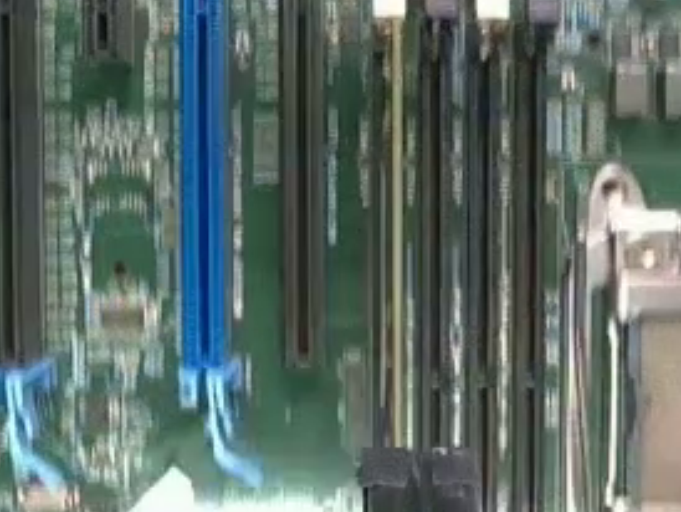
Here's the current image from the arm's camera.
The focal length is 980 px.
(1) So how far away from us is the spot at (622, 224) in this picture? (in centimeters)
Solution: I'd say 21.0 centimeters.
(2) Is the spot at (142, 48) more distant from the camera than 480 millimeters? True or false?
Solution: false
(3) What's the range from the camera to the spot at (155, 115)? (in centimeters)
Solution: Depth: 21.1 centimeters.
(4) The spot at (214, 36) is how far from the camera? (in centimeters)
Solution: 20.1 centimeters from the camera.
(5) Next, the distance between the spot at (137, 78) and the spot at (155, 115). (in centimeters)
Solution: It comes to 0.9 centimeters.
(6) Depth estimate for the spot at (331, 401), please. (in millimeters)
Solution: Roughly 217 millimeters from the viewpoint.
